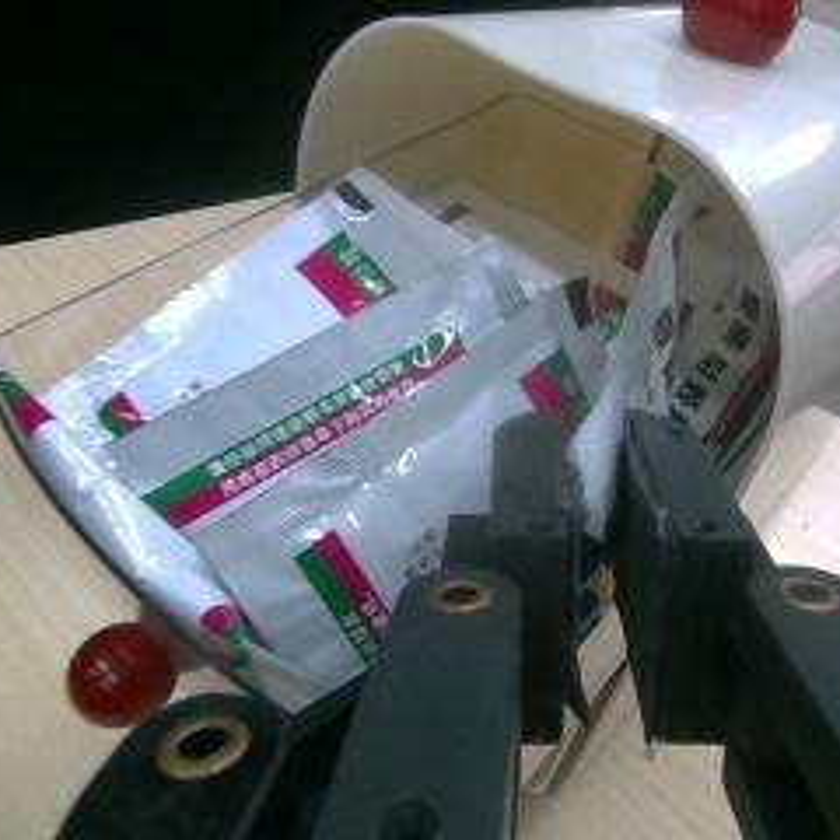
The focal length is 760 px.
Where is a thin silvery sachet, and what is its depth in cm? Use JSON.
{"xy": [222, 446], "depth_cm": 11.5}
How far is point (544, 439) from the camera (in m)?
0.10
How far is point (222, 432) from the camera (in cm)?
11.6
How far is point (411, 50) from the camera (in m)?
0.16
